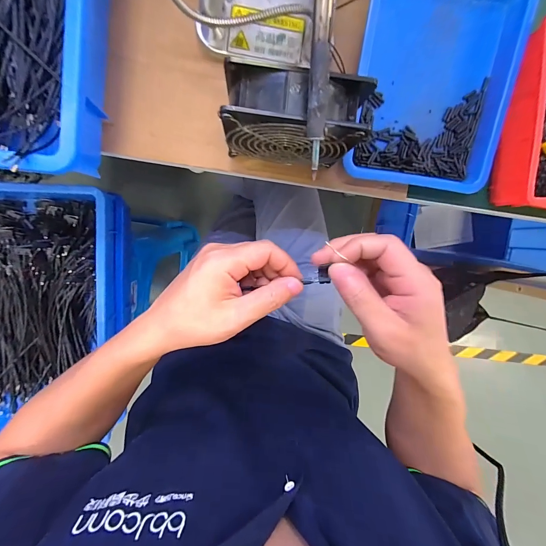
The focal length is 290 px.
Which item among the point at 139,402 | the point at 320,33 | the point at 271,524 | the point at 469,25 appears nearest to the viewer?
the point at 320,33

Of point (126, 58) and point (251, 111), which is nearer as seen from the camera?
point (251, 111)

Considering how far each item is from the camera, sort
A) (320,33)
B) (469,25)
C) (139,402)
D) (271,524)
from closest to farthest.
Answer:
(320,33) → (271,524) → (469,25) → (139,402)

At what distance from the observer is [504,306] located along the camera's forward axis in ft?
1.964

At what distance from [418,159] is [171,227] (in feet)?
2.619

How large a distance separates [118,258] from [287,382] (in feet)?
1.250

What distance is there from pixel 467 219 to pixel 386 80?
891mm

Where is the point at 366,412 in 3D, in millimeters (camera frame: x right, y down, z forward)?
(162, 239, 510)

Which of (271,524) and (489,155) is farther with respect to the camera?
(489,155)

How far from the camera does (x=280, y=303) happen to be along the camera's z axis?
0.244 m

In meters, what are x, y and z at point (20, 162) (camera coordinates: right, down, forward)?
(-0.207, -0.092, 0.231)

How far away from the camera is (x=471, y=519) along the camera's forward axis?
0.864 feet

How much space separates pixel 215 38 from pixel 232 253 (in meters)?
0.238

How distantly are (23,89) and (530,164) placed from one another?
0.513m

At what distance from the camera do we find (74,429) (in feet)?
0.934

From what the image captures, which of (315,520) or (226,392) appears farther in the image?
(226,392)

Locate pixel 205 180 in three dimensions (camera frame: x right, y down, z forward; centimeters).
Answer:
(-21.9, -30.7, 92.0)

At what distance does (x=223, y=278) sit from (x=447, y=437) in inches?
10.81

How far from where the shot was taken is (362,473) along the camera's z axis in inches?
10.30

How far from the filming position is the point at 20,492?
23.4cm

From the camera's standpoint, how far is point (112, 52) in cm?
29.2

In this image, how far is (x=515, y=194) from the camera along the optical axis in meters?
0.312

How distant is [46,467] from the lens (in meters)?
0.254
